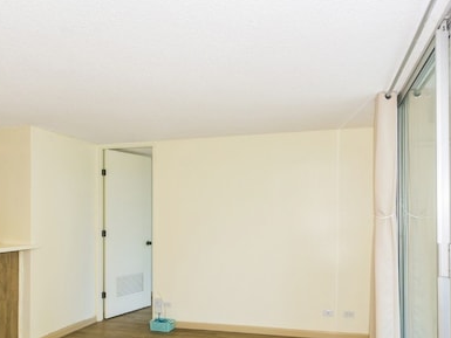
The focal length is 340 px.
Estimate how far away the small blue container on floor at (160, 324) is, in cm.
416.8
